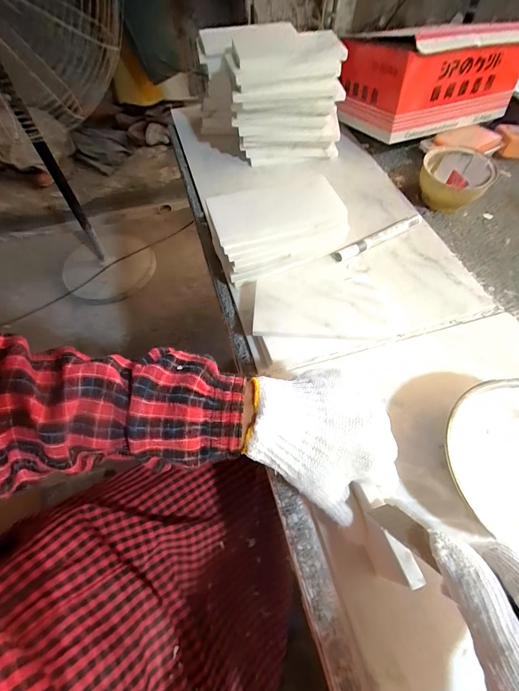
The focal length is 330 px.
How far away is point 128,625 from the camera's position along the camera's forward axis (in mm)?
299

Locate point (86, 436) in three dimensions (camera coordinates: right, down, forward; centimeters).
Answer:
(-11.3, 5.9, 21.3)

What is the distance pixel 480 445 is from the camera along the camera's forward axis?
0.270m

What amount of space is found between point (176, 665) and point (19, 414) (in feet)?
1.000

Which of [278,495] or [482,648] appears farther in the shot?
[278,495]

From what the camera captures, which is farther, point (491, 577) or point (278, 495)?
point (278, 495)

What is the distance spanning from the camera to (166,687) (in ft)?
0.996

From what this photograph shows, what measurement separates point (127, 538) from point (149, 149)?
218.4 cm

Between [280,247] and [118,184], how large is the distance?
6.662 feet

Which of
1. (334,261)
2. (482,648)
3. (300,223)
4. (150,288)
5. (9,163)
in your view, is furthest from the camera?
(9,163)

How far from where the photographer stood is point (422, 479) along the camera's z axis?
0.986 feet

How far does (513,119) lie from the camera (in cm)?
57.6

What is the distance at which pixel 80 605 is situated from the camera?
28.6cm

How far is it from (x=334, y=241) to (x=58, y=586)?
46.0 cm

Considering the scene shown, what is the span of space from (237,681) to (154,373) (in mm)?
437

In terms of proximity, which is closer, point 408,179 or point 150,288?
point 408,179

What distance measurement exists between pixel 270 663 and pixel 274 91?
0.805 m

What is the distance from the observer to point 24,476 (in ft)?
0.763

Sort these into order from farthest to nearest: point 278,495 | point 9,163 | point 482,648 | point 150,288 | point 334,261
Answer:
point 9,163, point 150,288, point 334,261, point 278,495, point 482,648

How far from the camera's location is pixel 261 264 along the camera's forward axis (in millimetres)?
396

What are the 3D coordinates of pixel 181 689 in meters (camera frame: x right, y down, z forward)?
(-0.075, 0.334, 0.316)

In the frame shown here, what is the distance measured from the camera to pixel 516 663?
0.517 ft

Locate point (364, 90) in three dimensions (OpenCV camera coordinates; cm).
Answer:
(17.4, -42.3, 53.8)
